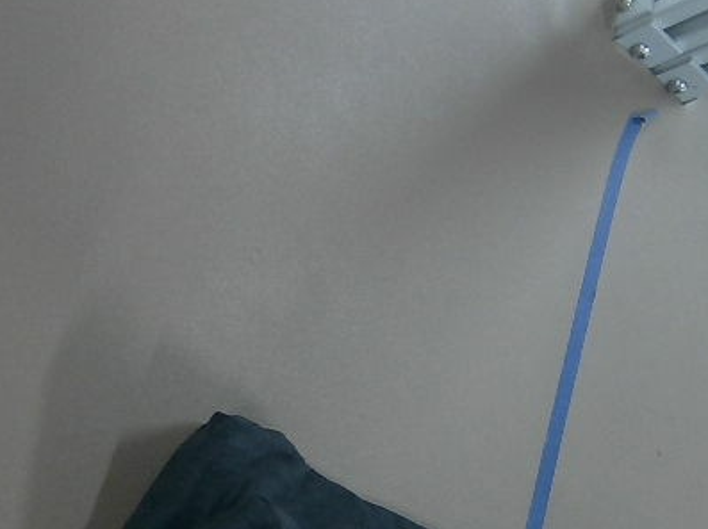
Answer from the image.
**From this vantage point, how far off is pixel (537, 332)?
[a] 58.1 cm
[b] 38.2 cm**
[b]

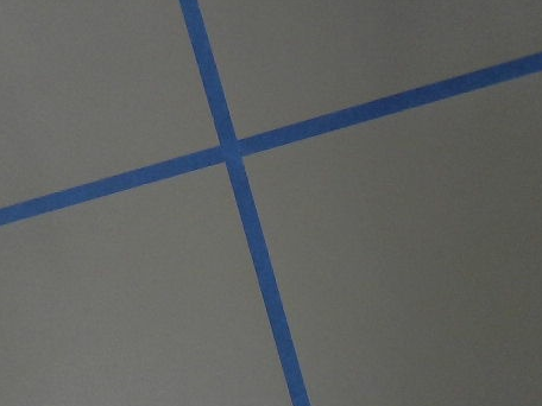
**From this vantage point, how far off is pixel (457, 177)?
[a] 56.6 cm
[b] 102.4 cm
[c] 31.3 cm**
[c]

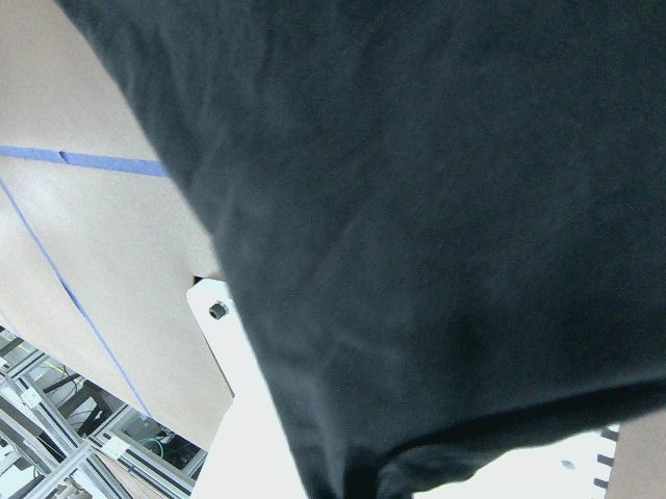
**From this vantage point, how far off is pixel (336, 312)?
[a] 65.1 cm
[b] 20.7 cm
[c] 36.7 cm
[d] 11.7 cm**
[b]

